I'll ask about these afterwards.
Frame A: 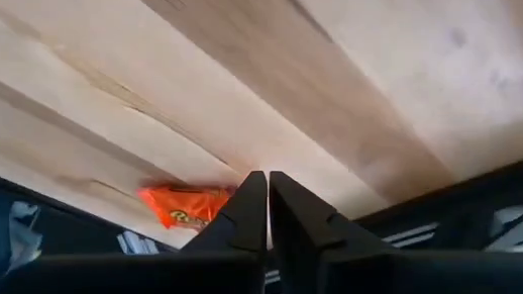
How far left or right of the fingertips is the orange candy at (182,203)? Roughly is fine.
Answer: 5 cm left
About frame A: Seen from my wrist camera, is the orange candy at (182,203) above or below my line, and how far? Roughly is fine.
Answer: 7 cm down
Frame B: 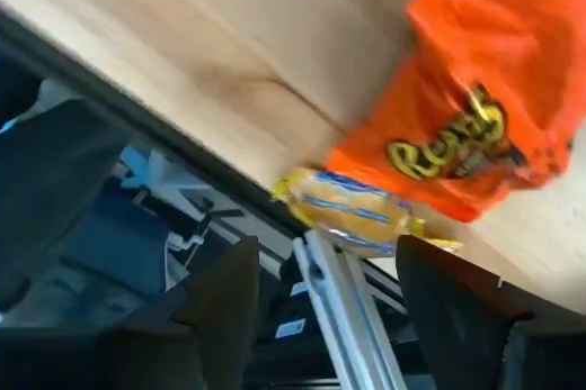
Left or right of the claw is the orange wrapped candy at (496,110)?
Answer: Right
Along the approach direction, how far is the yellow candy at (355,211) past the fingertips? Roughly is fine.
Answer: 3 cm
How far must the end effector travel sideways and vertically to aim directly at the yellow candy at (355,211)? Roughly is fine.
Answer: 1 cm right and 0 cm up
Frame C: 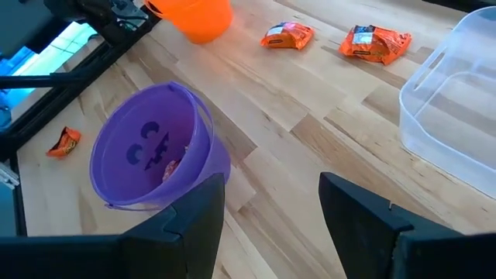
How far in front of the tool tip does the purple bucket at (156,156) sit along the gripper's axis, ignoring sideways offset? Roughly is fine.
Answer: 25 cm
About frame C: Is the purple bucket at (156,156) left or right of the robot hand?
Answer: Left
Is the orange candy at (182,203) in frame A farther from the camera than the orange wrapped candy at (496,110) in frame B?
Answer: Yes
